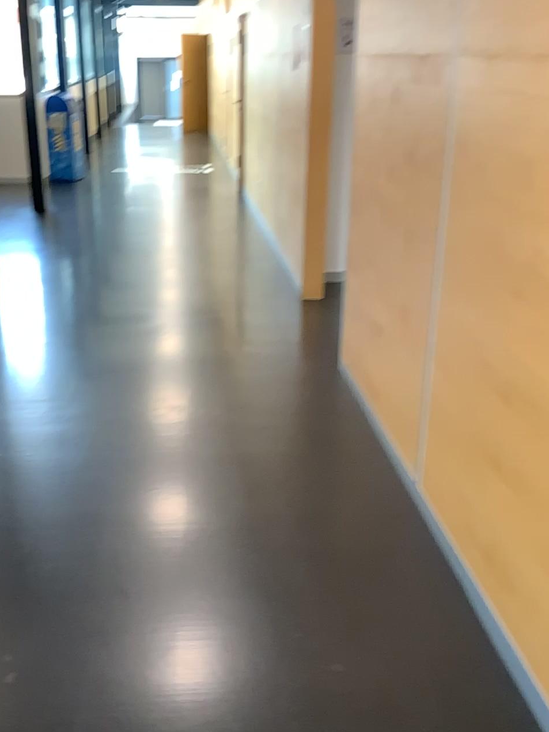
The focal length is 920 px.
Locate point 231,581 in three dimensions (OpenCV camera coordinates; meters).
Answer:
(-0.14, 0.69, 2.92)

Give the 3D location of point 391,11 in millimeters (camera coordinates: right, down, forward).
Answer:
(458, -1393, 3756)

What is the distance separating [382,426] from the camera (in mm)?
3995

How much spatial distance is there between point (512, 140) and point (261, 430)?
201cm

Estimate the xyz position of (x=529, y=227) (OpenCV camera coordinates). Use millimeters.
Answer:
(630, -341, 2339)

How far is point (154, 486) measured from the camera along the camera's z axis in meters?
3.56

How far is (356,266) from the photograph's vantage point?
14.1 feet

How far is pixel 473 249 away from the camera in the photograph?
109 inches

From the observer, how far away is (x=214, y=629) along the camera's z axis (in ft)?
8.72

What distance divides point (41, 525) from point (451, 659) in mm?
1520

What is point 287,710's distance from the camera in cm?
231

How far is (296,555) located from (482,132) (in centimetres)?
145

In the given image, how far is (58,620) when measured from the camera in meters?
2.67

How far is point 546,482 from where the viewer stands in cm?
223

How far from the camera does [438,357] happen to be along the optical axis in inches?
123
